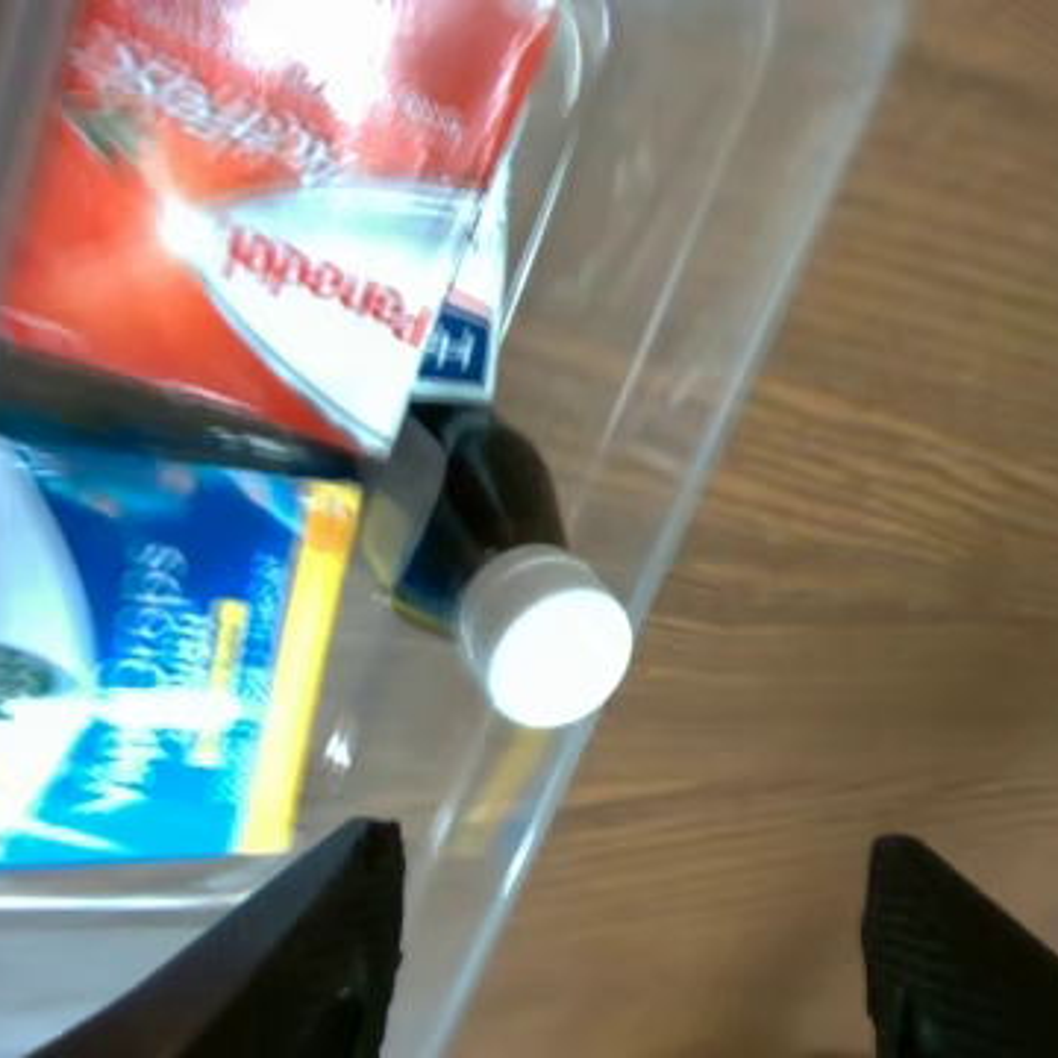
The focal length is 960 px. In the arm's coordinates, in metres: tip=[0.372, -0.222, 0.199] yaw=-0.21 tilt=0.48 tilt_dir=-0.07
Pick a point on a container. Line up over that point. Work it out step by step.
Container: at (695, 121)
Spot straight below the gripper: (294, 403)
Gap right in the image: about 0.118 m
Gap up in the image: about 0.071 m
Image right, in the arm's axes = (cos(yaw), sin(yaw)) = (cos(-0.21), sin(-0.21)) = (0.978, -0.208)
Image up, in the arm's axes = (-sin(yaw), cos(yaw)) = (0.208, 0.978)
Move = gap right * image right + gap up * image up = 0.118 * (0.978, -0.208) + 0.071 * (0.208, 0.978) = (0.130, 0.045) m
Target = tip + move = (0.372, -0.222) + (0.130, 0.045) = (0.502, -0.177) m
Length of the move = sqrt(0.130^2 + 0.045^2) = 0.138 m
Lined up to begin with (within 0.02 m)? 0.138 >= 0.02, so no
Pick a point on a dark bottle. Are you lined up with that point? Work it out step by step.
Dark bottle: at (492, 589)
Spot straight below the gripper: (294, 403)
Gap right in the image: about 0.018 m
Gap up in the image: about -0.014 m
Image right, in the arm's axes = (cos(yaw), sin(yaw)) = (cos(-0.21), sin(-0.21)) = (0.978, -0.208)
Image up, in the arm's axes = (-sin(yaw), cos(yaw)) = (0.208, 0.978)
Move = gap right * image right + gap up * image up = 0.018 * (0.978, -0.208) + (-0.014) * (0.208, 0.978) = (0.015, -0.017) m
Target = tip + move = (0.372, -0.222) + (0.015, -0.017) = (0.387, -0.239) m
Length of the move = sqrt(0.015^2 + (-0.017)^2) = 0.023 m
Lined up (within 0.02 m)? 0.023 >= 0.02, so no
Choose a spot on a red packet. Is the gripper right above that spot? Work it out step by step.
Red packet: at (277, 142)
Spot straight below the gripper: (294, 403)
Gap right in the image: about -0.008 m
Gap up in the image: about 0.066 m
Image right, in the arm's axes = (cos(yaw), sin(yaw)) = (cos(-0.21), sin(-0.21)) = (0.978, -0.208)
Image up, in the arm's axes = (-sin(yaw), cos(yaw)) = (0.208, 0.978)
Move = gap right * image right + gap up * image up = -0.008 * (0.978, -0.208) + 0.066 * (0.208, 0.978) = (0.006, 0.066) m
Target = tip + move = (0.372, -0.222) + (0.006, 0.066) = (0.378, -0.156) m
Length of the move = sqrt(0.006^2 + 0.066^2) = 0.066 m
Lined up (within 0.02 m)? 0.066 >= 0.02, so no
